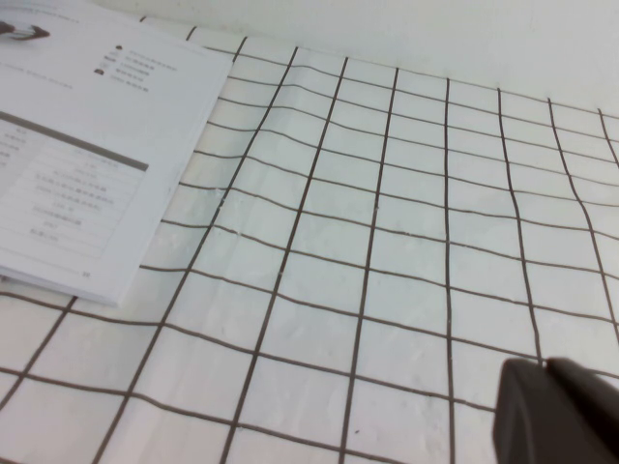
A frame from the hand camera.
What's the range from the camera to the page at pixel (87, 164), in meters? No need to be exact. Estimated at 0.36 m.
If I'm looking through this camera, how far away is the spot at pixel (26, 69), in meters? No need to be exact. That's 0.39 m.
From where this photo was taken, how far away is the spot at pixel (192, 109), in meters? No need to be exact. That's 0.44 m.
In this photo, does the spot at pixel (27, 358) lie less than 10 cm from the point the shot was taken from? No
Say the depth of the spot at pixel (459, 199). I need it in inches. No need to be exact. It's 17 in away.
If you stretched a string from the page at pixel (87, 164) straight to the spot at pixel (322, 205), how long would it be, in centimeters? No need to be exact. That's roughly 15 cm.
